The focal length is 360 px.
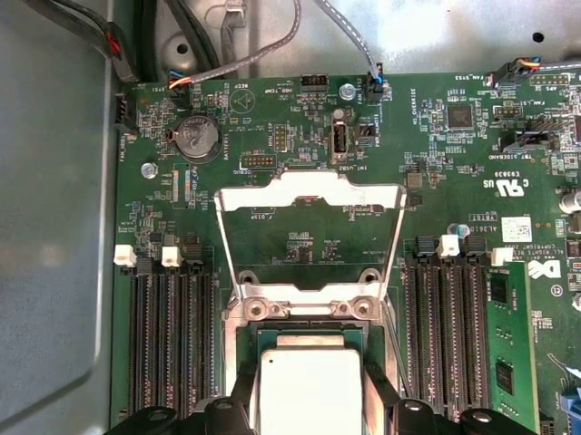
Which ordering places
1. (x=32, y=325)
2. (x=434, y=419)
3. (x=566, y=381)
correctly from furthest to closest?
(x=566, y=381), (x=32, y=325), (x=434, y=419)

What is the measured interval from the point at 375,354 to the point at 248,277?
65 millimetres

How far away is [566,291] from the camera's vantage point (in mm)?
157

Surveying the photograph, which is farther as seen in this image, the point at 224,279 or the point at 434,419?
the point at 224,279

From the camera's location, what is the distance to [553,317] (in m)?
0.16

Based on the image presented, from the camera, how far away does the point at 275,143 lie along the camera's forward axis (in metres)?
0.17

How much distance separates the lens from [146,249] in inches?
6.57

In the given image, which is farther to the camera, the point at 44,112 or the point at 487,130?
the point at 487,130

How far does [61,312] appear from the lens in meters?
0.13

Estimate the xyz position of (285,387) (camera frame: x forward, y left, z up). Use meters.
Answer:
(0.146, 0.002, -0.068)

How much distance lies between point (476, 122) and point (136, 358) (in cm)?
18.9

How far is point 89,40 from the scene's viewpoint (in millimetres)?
134

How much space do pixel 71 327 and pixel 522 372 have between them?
6.74 inches

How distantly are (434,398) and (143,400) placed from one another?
0.418ft

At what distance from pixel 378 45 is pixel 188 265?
0.15 metres

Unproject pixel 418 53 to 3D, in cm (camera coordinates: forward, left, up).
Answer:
(18.4, -6.6, 8.7)

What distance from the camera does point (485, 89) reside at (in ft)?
0.55

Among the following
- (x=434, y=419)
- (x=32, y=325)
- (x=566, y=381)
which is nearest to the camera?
(x=434, y=419)

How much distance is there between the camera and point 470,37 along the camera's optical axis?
0.603 ft

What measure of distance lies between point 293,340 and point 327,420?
0.112 ft

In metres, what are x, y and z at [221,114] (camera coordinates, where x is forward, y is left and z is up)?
(0.171, 0.033, 0.051)

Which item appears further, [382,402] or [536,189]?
[536,189]

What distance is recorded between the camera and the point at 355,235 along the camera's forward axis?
16.3cm
